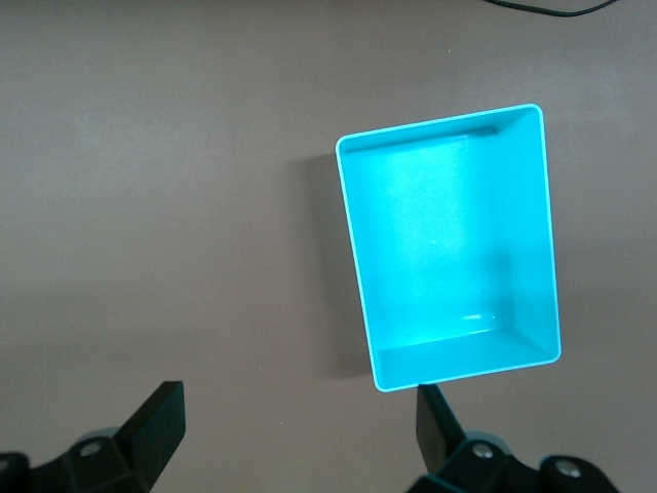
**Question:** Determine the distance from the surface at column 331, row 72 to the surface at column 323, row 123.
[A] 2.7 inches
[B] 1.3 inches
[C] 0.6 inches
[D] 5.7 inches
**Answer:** [A] 2.7 inches

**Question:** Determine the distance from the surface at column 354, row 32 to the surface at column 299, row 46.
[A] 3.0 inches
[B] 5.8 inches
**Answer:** [A] 3.0 inches

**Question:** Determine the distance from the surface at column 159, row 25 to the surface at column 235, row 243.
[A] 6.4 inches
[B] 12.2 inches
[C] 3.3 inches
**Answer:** [B] 12.2 inches

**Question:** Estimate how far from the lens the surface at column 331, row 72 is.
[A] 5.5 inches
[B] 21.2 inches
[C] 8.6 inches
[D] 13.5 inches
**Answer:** [B] 21.2 inches

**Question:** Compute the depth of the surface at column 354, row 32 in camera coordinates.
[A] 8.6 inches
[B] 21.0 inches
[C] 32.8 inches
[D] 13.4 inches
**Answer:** [B] 21.0 inches

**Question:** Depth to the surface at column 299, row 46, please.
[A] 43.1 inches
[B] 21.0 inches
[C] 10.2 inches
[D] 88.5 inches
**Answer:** [B] 21.0 inches

